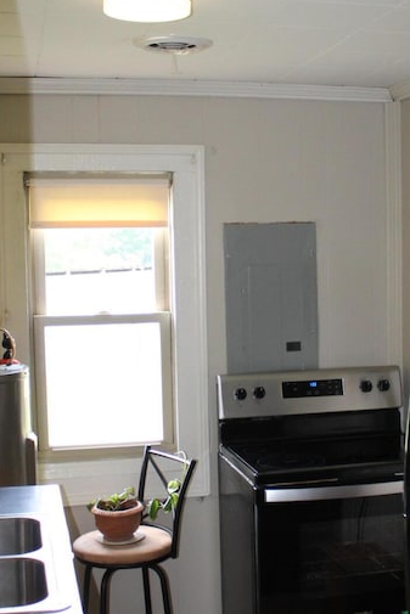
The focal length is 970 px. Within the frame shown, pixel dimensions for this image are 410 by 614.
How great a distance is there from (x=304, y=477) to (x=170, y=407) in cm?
82

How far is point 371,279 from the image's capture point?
4066 millimetres

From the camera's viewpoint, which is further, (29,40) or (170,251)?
(170,251)

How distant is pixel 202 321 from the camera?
3921 millimetres

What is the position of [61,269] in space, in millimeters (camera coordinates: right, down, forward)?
(-565, -148, 3877)

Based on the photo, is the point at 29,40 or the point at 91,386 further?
the point at 91,386

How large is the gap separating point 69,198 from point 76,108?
34 centimetres

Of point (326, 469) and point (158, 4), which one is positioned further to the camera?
point (326, 469)

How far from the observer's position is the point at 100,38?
9.93 feet

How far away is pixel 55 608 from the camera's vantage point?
2194 mm

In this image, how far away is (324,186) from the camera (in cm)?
401

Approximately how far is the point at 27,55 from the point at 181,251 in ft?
3.24

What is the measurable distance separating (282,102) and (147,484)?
164cm

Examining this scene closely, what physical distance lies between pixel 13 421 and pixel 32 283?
675mm

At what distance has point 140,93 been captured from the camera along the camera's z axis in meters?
3.81

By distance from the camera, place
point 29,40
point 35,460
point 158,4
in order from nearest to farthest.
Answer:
point 158,4 < point 29,40 < point 35,460

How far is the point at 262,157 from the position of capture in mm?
3947

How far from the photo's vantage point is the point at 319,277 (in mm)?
4018

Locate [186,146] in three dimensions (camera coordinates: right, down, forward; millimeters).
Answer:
(-71, -636, 3874)

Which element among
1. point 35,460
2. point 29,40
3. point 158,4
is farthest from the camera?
point 35,460

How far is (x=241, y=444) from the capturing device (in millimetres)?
3839

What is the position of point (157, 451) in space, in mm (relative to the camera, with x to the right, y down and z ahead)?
(-183, 561, 3754)

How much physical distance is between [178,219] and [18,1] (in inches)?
55.9
